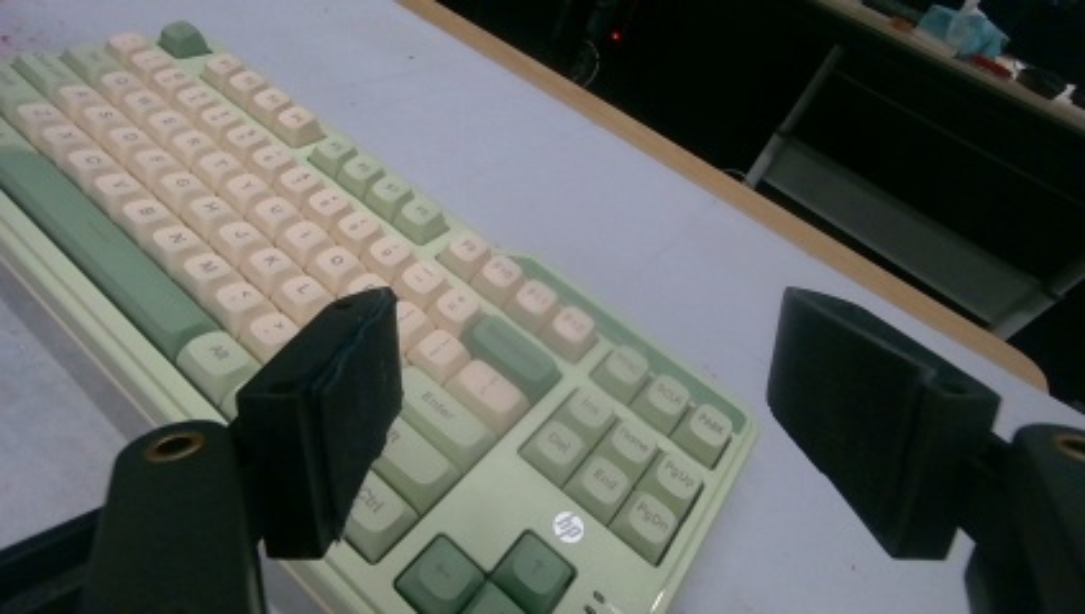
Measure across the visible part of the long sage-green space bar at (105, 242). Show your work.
Real span ≈ 1.8 cm
Edge pixels: (81, 267), (119, 229)
Span in the image = √((119 − 81)² + (267 − 229)²) = 54 px
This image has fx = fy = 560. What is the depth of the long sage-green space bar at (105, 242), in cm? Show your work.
Depth = focal length × real span / span in the image = 560 × 1.8 / 54 = 18.7 cm
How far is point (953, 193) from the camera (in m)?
1.385
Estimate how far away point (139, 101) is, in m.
0.252
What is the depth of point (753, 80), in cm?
157.3
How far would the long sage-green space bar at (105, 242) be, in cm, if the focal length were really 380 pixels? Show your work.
Depth = focal length × real span / span in the image = 380 × 1.8 / 54 = 12.7 cm
